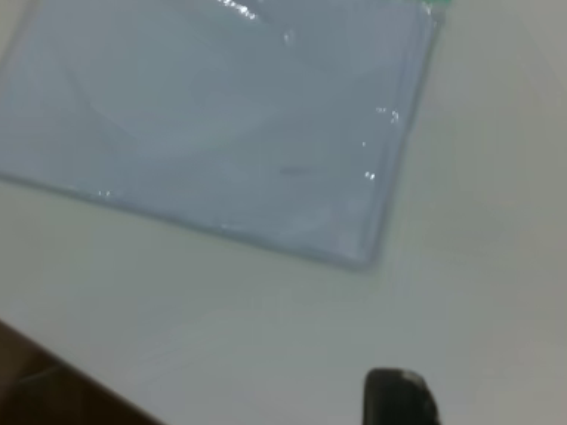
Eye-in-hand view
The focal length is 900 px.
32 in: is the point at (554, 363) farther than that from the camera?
No.
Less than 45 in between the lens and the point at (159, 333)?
Yes.
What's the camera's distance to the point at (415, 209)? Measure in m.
Roughly 0.619 m.
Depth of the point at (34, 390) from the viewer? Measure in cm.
Roughly 134.2 cm.
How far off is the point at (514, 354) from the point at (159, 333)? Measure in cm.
Roughly 22.5 cm.
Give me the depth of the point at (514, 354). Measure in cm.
Roughly 57.8 cm.
